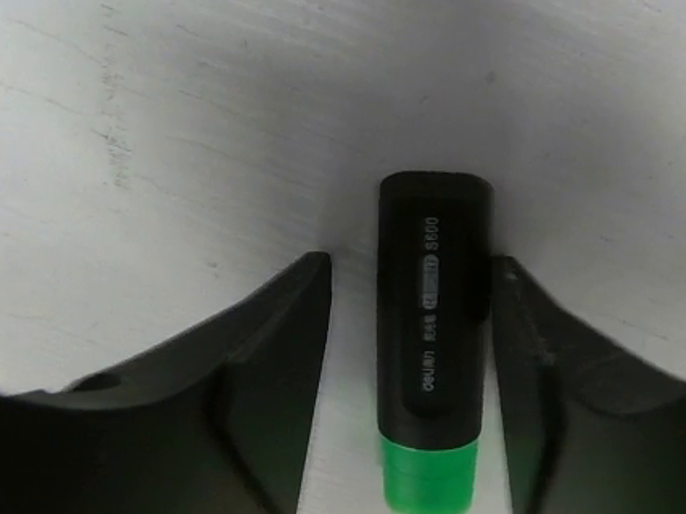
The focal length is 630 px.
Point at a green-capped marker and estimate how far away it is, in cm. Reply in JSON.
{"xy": [433, 215], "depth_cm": 13.2}
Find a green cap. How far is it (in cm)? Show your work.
Position in the image: (430, 482)
Edge pixels: (384, 477), (472, 480)
Size in the image = √((472 - 384)² + (480 - 477)²) = 88 px
Actual size ≈ 2.3 cm
Depth = focal length × actual size / size in the image = 630 × 2.3 / 88 = 16.5 cm
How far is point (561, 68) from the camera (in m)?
0.123
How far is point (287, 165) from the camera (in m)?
0.138
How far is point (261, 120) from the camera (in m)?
0.133
